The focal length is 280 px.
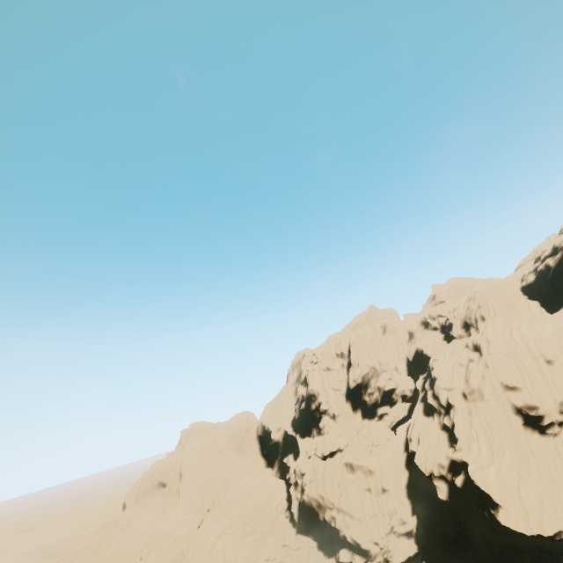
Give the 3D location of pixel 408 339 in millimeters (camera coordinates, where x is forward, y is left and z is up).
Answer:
(70312, -31750, -14392)

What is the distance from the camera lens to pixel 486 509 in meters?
32.2

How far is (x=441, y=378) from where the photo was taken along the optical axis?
48031 millimetres

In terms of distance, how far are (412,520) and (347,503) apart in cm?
977

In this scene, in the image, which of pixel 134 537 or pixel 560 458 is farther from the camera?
pixel 134 537

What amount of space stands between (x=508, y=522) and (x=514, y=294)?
38.7 meters

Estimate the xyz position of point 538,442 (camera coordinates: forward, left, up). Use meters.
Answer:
(35.00, -31.99, -19.96)

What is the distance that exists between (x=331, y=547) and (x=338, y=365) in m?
30.5

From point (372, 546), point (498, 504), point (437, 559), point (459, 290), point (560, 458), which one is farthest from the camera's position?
point (459, 290)

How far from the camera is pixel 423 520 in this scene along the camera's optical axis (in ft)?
138

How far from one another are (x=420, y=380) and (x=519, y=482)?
2730cm

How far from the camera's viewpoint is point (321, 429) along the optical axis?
185 ft

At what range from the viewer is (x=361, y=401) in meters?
59.0

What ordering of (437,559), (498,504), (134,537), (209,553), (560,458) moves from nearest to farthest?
1. (498,504)
2. (560,458)
3. (437,559)
4. (209,553)
5. (134,537)

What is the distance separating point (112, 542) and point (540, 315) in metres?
86.3

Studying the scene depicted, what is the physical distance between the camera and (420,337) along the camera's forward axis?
66.5m

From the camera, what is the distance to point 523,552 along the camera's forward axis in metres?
32.8

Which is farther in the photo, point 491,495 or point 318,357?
point 318,357

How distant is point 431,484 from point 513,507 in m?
15.3

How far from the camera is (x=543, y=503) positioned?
2998cm

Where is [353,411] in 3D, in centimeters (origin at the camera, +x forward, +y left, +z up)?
(5806, -1479, -2676)

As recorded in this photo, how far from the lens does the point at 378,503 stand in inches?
1799

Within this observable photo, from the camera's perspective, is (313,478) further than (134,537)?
No
